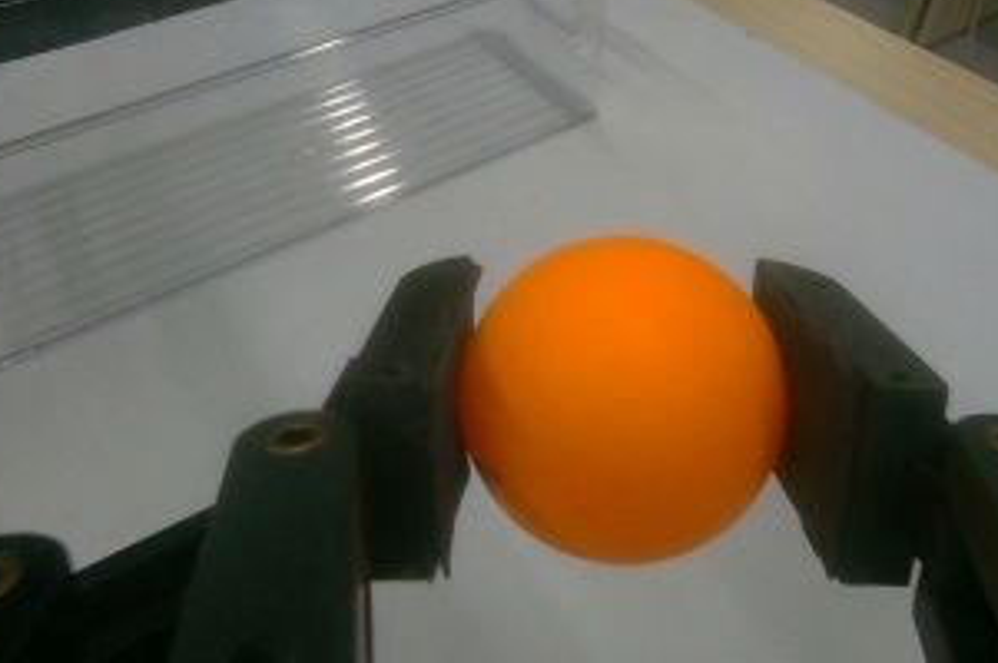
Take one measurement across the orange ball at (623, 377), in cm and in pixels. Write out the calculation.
Actual span ≈ 3.5 cm
Opposite edges: (623, 240), (623, 561)
Span in pixels = 561 - 240 = 321 px
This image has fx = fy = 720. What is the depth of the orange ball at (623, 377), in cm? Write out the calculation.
Distance = focal length × actual span / span in pixels = 720 × 3.5 / 321 = 7.9 cm
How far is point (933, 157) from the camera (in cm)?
30.3
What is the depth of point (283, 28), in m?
0.31
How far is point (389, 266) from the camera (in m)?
0.26
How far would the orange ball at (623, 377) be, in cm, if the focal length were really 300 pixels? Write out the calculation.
Distance = focal length × actual span / span in pixels = 300 × 3.5 / 321 = 3.3 cm
